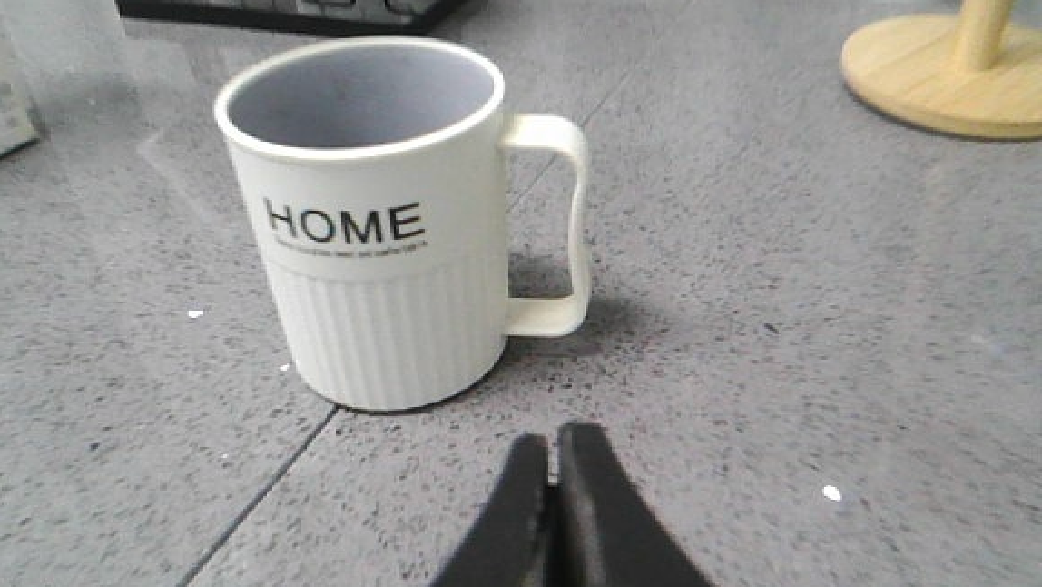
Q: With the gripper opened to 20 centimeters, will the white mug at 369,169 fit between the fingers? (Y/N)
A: Y.
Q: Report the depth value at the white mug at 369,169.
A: Roughly 22.8 centimeters.
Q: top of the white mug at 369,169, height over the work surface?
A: Roughly 9.7 centimeters.
